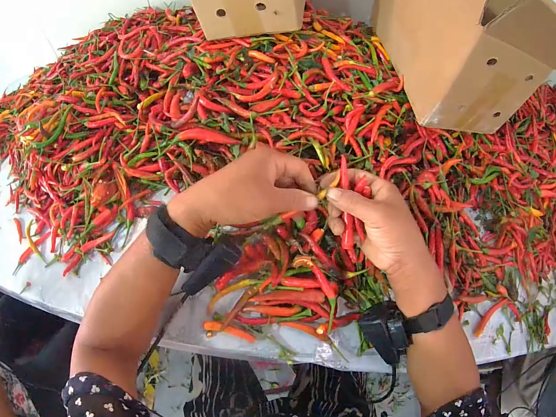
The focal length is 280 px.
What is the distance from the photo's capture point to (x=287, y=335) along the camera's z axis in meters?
0.28

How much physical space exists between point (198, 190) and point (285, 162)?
0.279ft

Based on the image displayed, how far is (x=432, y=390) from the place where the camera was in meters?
0.22

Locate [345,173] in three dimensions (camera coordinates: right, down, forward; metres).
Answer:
(0.067, -0.036, 0.268)

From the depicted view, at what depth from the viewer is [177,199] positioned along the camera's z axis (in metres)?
0.23

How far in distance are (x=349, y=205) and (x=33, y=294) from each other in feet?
1.47

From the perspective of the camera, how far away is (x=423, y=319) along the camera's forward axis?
0.767 feet

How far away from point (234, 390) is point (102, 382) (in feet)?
1.04

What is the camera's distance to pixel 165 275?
255mm

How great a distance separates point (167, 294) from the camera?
0.856ft

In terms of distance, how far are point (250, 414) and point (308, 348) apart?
0.750ft

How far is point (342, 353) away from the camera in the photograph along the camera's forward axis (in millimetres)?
277

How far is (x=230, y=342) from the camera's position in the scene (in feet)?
0.89

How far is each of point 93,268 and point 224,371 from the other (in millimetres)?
310

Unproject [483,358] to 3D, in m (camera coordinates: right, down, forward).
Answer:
(0.308, 0.202, 0.274)

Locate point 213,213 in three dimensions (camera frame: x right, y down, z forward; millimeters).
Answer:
(-55, 4, 234)

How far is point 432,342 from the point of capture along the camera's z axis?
22.5 centimetres
